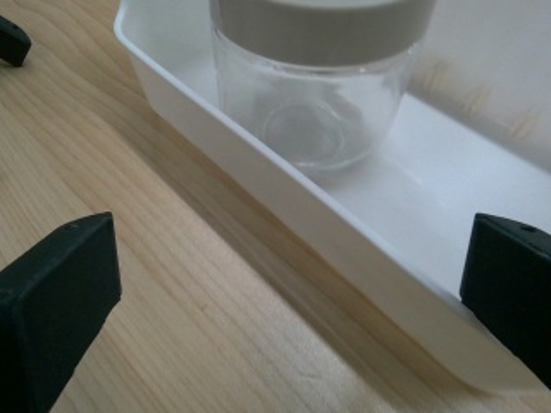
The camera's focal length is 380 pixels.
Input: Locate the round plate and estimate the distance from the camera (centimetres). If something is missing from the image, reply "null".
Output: null
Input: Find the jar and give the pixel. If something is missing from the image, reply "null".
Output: (x=314, y=104)
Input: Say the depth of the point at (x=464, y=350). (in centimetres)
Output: 11.4
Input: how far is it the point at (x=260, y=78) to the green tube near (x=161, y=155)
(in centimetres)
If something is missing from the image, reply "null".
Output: null
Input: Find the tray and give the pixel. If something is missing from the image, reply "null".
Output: (x=253, y=162)
